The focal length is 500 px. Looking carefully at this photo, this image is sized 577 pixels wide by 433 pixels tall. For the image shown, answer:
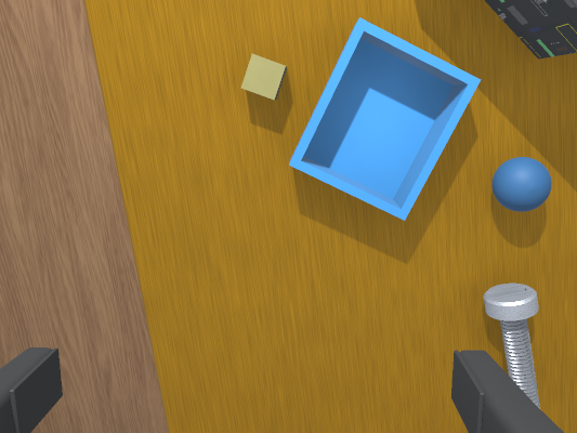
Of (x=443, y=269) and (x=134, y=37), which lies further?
(x=443, y=269)

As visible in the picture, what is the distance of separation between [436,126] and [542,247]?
0.438 ft

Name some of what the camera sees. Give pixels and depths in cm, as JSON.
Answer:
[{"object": "bolt", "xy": [514, 329], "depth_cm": 37.7}, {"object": "cube", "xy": [264, 77], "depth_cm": 34.5}, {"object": "ball", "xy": [522, 184], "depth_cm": 34.1}, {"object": "tray", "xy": [383, 119], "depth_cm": 36.9}]

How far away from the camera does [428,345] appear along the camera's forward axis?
41.3cm

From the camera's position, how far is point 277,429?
1.431 feet

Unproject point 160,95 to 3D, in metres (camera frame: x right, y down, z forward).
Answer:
(-0.095, -0.090, 0.375)

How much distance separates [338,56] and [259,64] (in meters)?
0.06

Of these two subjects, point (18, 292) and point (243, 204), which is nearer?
point (243, 204)

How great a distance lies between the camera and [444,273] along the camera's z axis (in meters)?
0.40

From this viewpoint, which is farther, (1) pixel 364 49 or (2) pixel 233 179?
(2) pixel 233 179

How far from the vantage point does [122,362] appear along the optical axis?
1.38 metres

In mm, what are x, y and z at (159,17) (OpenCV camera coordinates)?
(-93, -143, 362)

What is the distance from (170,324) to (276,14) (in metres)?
0.26

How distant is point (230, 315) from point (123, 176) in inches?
5.45

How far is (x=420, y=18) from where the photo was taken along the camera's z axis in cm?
35.5

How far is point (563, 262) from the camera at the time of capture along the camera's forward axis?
392 mm

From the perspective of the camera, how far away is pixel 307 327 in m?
0.41

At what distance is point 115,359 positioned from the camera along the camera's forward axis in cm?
138.1
